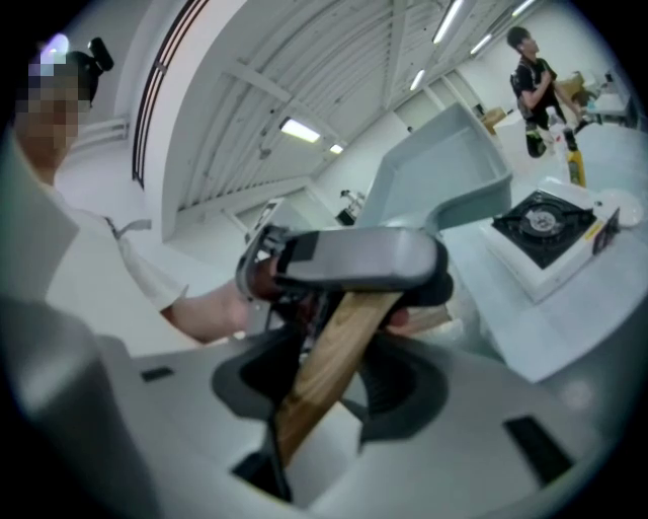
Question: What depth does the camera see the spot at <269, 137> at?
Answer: 2.04 m

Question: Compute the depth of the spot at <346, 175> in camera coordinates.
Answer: 5.69 m

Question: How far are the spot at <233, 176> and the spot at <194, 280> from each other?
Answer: 1.78 m

